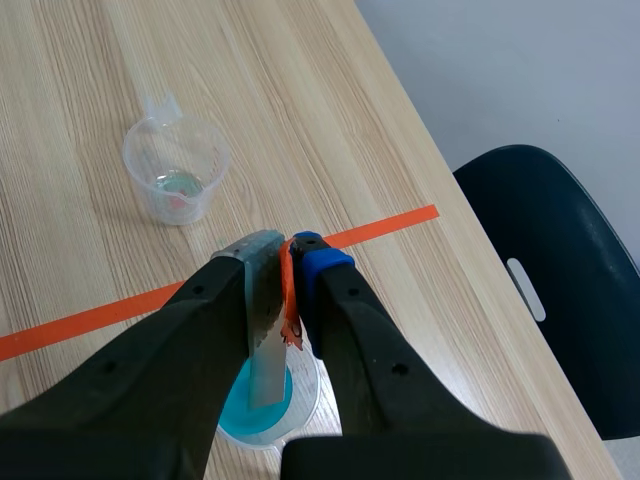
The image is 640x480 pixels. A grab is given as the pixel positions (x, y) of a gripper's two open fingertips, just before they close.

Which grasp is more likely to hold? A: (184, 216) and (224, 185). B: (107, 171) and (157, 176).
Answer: B

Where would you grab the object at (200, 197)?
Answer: [[162, 229], [173, 184]]

